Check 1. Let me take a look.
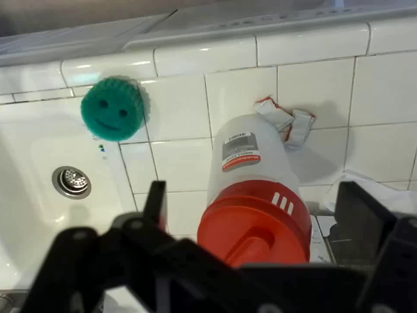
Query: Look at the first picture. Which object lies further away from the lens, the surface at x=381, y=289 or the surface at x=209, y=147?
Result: The surface at x=209, y=147
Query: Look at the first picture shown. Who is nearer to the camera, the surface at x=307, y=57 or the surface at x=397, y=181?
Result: The surface at x=307, y=57
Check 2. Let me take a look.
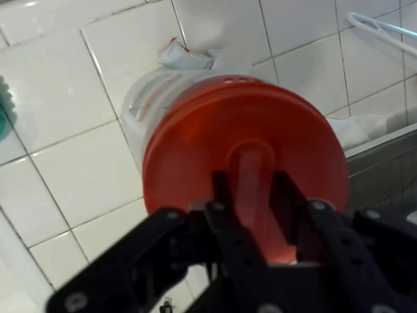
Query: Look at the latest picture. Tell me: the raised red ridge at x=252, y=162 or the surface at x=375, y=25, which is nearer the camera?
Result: The raised red ridge at x=252, y=162
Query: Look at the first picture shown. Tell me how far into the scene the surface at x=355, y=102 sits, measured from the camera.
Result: Around 50.7 centimetres
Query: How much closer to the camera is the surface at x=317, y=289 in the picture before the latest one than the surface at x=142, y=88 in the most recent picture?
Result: 28.3 centimetres
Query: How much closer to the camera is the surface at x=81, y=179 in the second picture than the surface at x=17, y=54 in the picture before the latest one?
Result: 18.6 centimetres
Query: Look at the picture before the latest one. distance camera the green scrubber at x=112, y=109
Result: Around 49.3 centimetres
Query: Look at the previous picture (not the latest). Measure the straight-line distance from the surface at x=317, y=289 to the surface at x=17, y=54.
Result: Around 66.4 centimetres
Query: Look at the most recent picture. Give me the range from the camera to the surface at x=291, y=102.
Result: Around 16.7 centimetres
